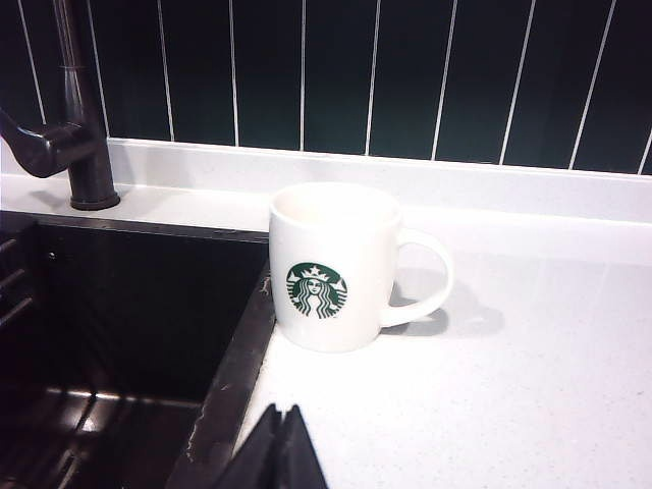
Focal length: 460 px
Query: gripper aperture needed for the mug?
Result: It's about 11.6 centimeters across.
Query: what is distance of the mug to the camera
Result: That's 27.3 centimeters.
